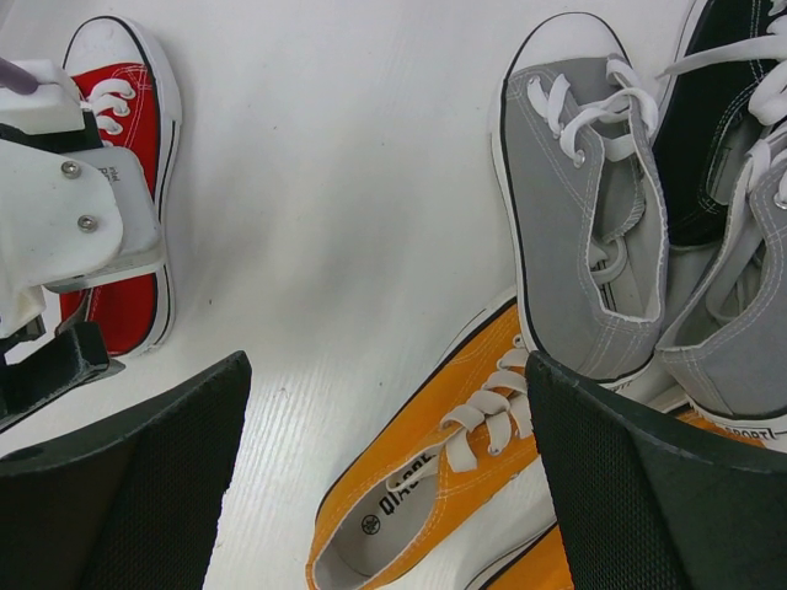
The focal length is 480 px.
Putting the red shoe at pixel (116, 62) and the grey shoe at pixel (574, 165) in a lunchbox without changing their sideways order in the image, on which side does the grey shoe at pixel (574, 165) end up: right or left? right
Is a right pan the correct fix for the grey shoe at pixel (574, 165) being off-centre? yes
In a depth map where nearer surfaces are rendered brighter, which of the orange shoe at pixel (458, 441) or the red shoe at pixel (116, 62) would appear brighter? the orange shoe
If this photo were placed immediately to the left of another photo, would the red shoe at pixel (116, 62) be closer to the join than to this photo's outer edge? no
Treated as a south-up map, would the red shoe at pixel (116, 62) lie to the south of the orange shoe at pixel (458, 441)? yes
